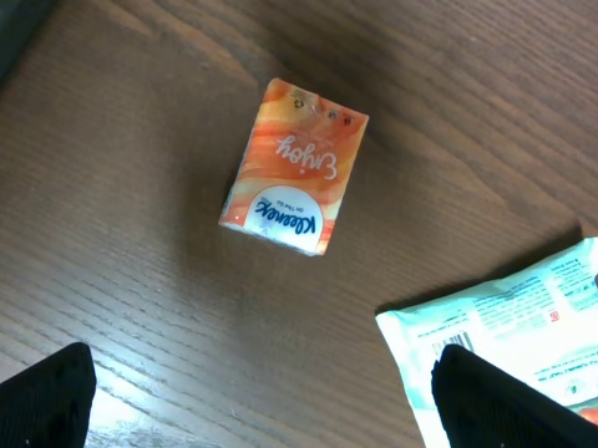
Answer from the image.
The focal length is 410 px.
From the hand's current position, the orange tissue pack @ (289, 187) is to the right.
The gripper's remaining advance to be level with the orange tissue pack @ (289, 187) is 10.9 centimetres.
